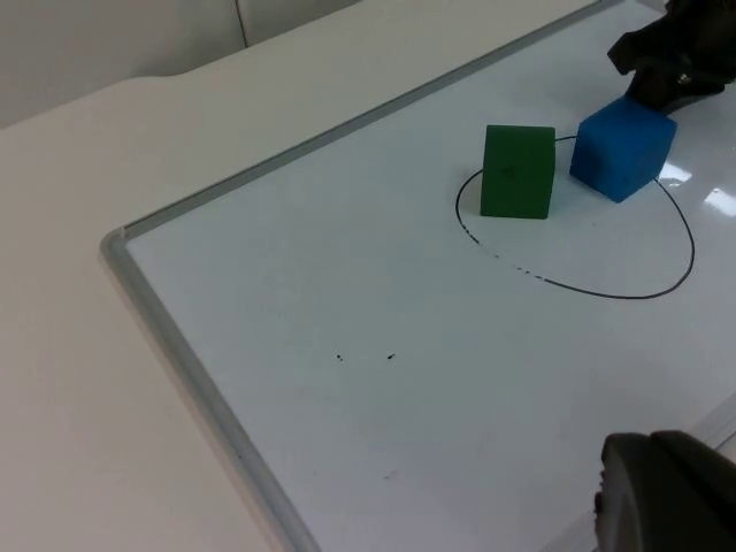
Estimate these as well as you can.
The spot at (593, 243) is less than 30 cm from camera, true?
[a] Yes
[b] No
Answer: b
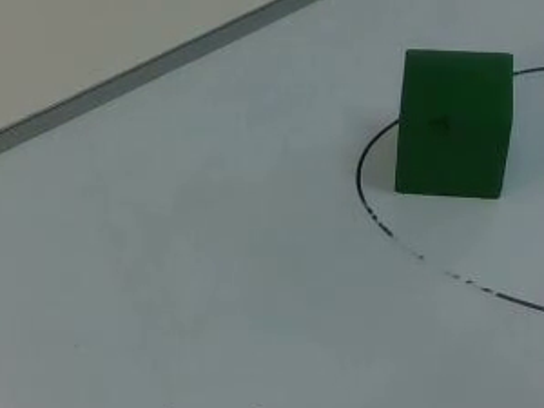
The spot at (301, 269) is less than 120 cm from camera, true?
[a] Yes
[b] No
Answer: a
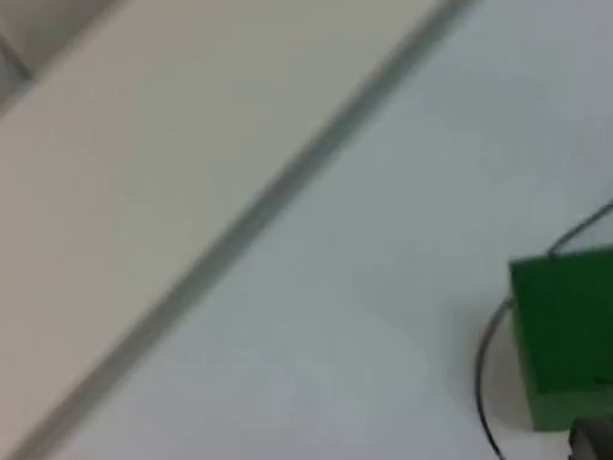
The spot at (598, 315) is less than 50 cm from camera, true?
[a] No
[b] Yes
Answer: b
